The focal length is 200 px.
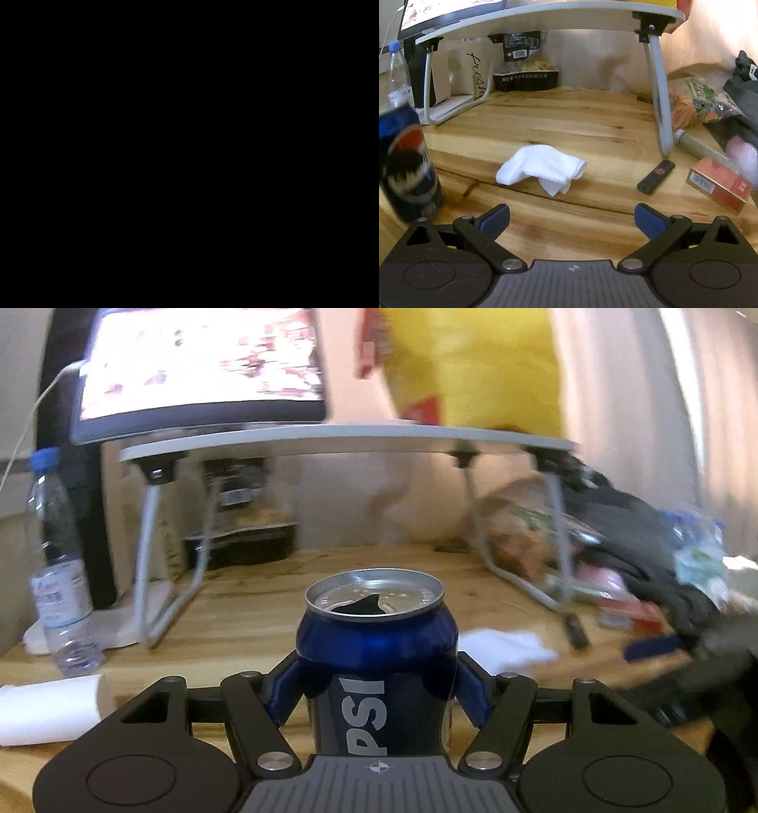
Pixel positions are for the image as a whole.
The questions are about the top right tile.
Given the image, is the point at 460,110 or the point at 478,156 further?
the point at 460,110

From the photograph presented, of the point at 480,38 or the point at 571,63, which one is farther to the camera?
the point at 571,63

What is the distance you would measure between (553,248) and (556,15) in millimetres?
291

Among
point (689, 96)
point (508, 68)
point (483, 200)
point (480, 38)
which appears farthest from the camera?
point (508, 68)

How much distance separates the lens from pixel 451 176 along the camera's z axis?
23.9 cm

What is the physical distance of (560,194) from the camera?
0.218 metres

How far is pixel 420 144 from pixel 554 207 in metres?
0.143

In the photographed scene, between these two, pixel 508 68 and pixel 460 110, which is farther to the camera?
pixel 508 68

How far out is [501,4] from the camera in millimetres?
258

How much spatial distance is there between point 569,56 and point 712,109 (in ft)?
1.643

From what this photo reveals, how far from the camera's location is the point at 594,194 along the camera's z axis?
0.219m

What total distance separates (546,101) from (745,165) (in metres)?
0.548

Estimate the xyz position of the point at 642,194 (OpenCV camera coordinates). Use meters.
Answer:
(0.082, 0.046, 0.215)

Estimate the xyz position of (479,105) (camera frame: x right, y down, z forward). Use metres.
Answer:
(-0.254, -0.140, 0.535)

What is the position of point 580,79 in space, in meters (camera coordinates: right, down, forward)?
(0.042, -0.265, 0.698)

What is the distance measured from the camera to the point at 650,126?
0.395 m

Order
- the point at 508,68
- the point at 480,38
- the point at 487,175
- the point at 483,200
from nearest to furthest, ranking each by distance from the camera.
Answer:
the point at 483,200 → the point at 487,175 → the point at 480,38 → the point at 508,68

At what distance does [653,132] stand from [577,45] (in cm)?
43.4

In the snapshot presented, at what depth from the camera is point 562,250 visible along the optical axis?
15.5 centimetres

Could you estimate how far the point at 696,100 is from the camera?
347 mm

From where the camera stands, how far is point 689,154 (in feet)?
0.960

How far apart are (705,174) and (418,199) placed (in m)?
0.309

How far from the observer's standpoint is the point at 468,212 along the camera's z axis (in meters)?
0.188
